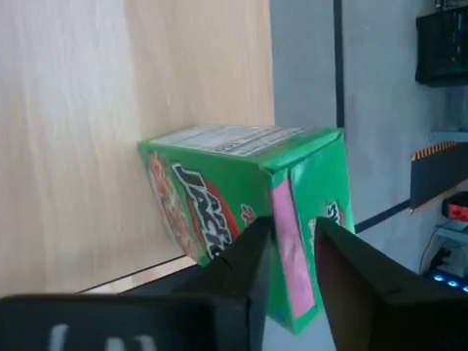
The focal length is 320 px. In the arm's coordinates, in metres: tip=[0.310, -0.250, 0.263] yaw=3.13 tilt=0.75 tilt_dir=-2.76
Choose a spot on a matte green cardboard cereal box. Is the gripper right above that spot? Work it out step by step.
Matte green cardboard cereal box: at (241, 209)
Going straight down, the gripper lands at: (286, 229)
Offset right in the picture ≈ -0.005 m
Offset up in the picture ≈ 0.005 m
Picture right, in the arm's axes = (cos(yaw), sin(yaw)) = (cos(3.13), sin(3.13)) = (-1.000, 0.012)
Picture up, in the arm's axes = (-sin(yaw), cos(yaw)) = (-0.012, -1.000)
Move = offset right × picture right + offset up × picture up = -0.005 × (-1.000, 0.012) + 0.005 × (-0.012, -1.000) = (0.005, -0.005) m
Goal = tip + move = (0.310, -0.250) + (0.005, -0.005) = (0.315, -0.255) m
Distance to move = √(0.005² + (-0.005)²) = 0.007 m
Lined up (within 0.02 m)? 0.007 < 0.02, so yes
